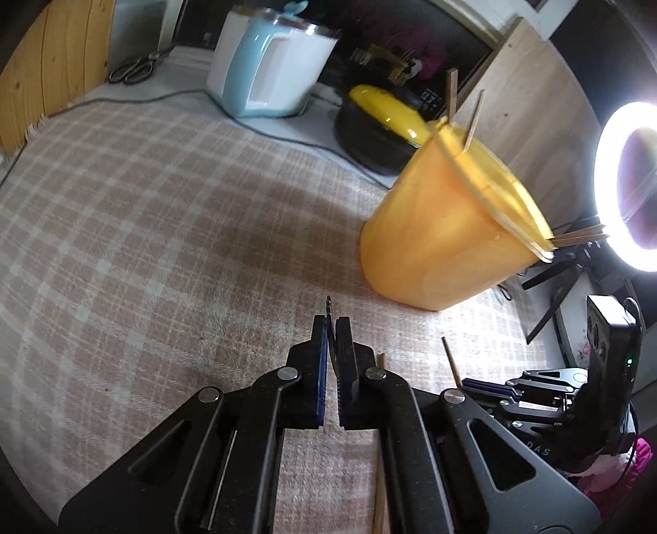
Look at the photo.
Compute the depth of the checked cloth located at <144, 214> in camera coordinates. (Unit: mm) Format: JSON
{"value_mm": 164}
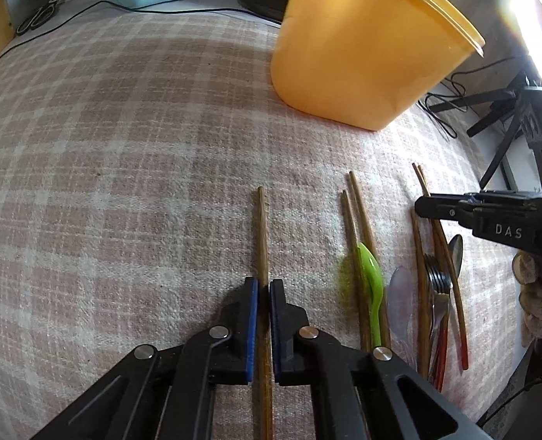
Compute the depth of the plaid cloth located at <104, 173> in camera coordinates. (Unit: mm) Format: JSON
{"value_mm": 119}
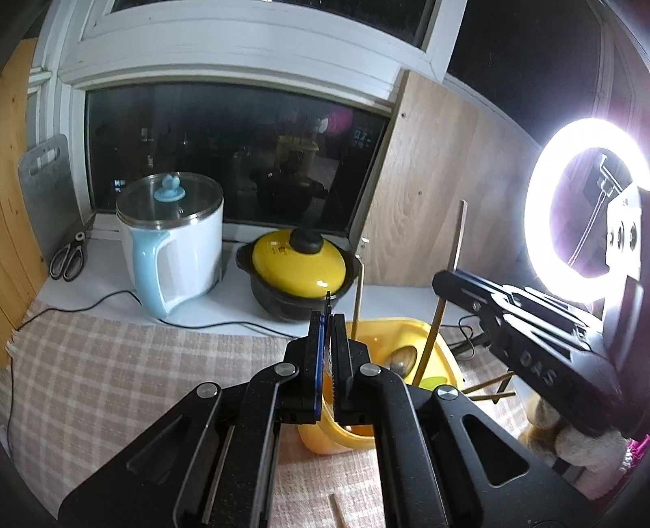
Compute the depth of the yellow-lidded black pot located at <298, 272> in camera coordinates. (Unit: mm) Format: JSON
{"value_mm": 334}
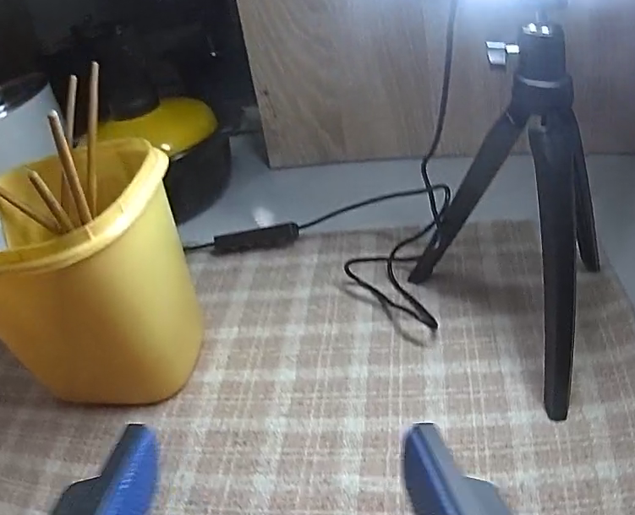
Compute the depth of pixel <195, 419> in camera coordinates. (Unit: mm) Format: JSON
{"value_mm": 305}
